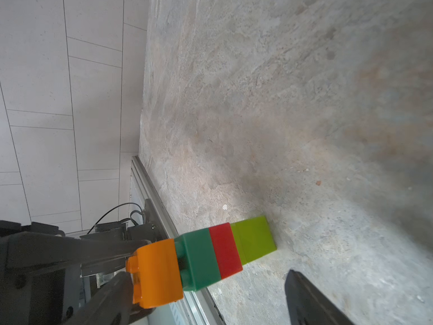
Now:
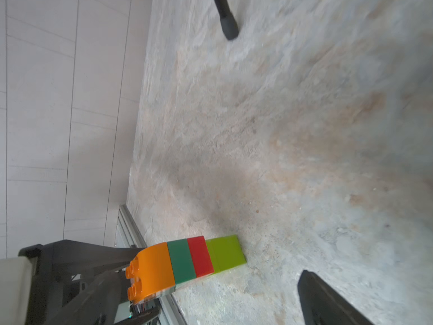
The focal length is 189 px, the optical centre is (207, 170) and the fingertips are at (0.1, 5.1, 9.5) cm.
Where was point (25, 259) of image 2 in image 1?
out of view
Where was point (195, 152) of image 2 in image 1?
[223, 95]
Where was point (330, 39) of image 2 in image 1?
out of view
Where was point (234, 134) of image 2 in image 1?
[289, 62]
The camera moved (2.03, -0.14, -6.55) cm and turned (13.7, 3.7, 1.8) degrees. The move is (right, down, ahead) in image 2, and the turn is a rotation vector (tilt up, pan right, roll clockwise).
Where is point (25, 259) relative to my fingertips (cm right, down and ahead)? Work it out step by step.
Match in image 1: out of view, so can't triangulate
Depth by eye: about 11.6 cm
Right of the camera: about -11.2 cm
Down from the camera: about 5.0 cm
Offset = (right, down, depth) - fingertips = (-11.2, 5.0, 11.6) - (0.1, 5.1, 9.5) = (-11.3, -0.1, 2.1) cm
Is that point where the fingertips would close? no
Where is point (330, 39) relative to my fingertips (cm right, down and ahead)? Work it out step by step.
Match in image 1: out of view, so can't triangulate
Depth by eye: about 15.3 cm
Right of the camera: about 10.0 cm
Down from the camera: about -9.9 cm
Offset = (right, down, depth) - fingertips = (10.0, -9.9, 15.3) - (0.1, 5.1, 9.5) = (9.9, -15.0, 5.8) cm
Is that point where the fingertips would close? no
